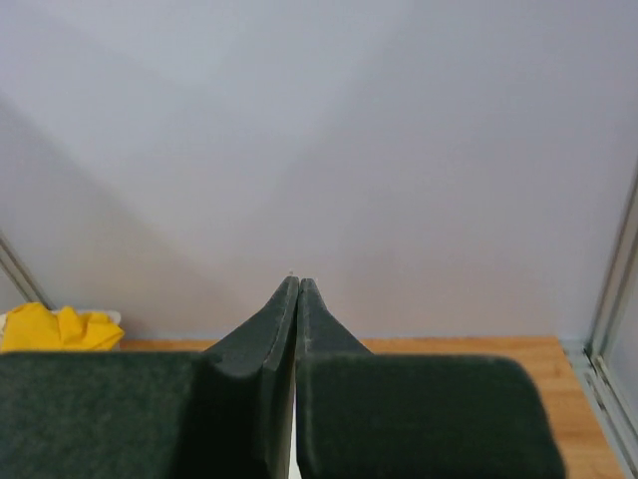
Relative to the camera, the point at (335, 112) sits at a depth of 23 inches.
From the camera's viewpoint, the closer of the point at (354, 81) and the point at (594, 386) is the point at (354, 81).
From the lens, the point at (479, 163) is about 23 inches away.
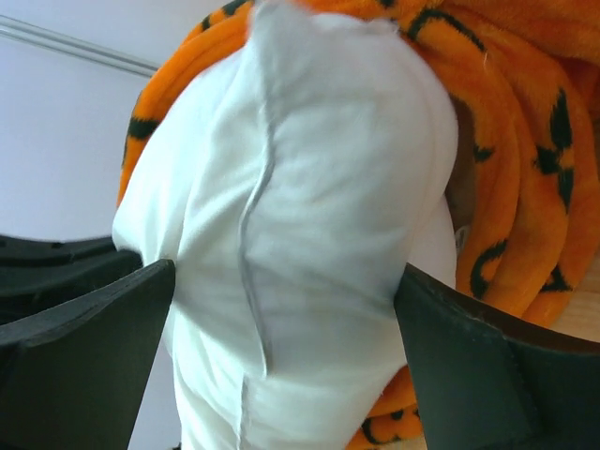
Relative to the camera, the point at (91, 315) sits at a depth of 4 inches.
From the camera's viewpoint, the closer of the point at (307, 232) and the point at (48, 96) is the point at (307, 232).
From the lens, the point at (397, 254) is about 5 inches away.
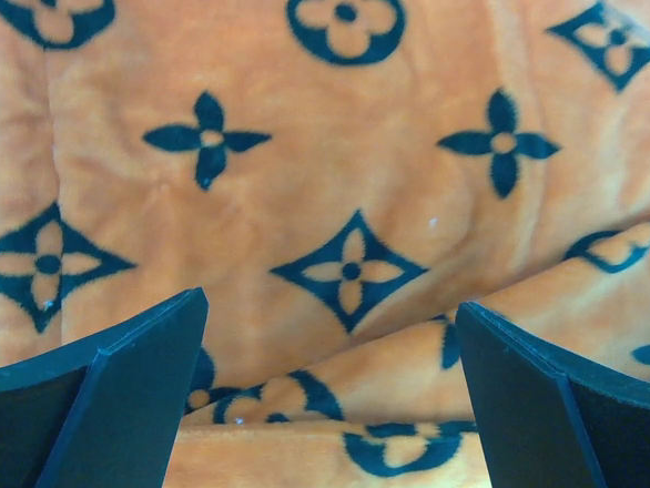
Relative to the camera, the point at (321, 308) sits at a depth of 9 inches.
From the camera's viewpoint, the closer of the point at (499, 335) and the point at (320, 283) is the point at (499, 335).
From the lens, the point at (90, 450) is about 3 inches away.
